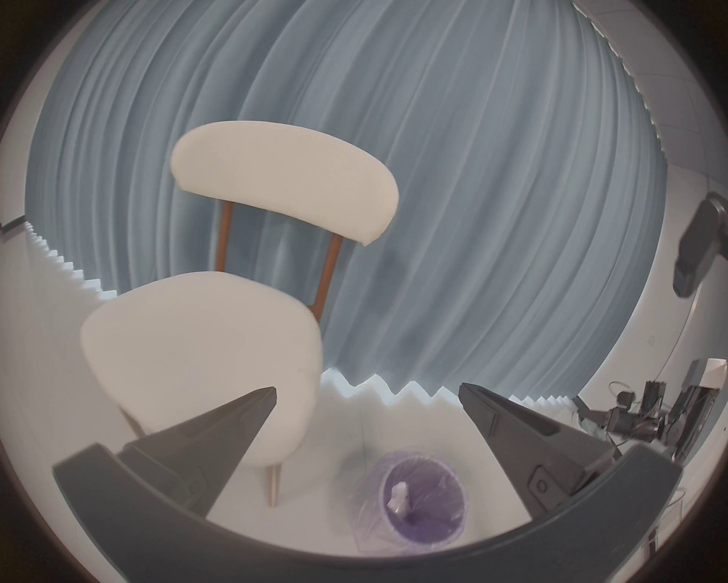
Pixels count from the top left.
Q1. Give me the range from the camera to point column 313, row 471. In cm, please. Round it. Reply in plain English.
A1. Looking through the camera, point column 313, row 471 is about 46 cm away.

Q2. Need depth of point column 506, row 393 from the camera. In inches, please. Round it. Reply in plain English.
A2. Point column 506, row 393 sits 39 in from the camera.

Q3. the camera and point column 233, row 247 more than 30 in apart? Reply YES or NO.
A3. NO

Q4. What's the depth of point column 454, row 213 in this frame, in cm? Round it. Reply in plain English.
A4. The camera sees point column 454, row 213 at a depth of 55 cm.

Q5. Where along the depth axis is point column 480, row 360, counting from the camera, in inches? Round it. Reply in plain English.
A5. The z-distance from the camera to point column 480, row 360 is 33 in.

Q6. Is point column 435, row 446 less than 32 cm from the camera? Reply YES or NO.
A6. NO

